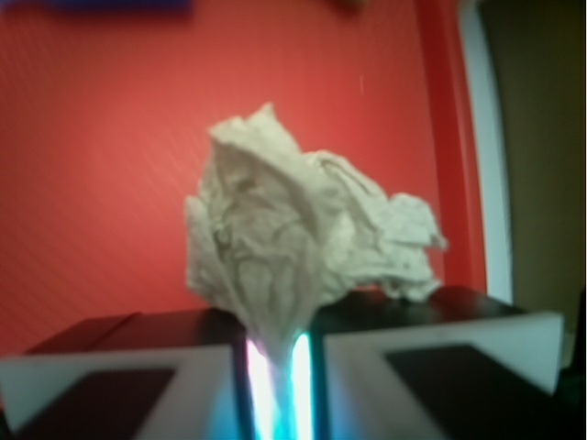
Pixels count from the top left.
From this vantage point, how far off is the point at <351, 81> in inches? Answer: 6.8 inches
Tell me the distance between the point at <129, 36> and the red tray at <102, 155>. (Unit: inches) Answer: 2.6 inches
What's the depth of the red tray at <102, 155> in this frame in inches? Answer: 6.0 inches
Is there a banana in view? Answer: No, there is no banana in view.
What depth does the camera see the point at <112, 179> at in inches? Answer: 6.0 inches
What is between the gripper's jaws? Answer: A crumpled piece of white paper or tissue is between the jaws.
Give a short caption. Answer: Robot gripper at work
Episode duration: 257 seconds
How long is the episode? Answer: 257 seconds
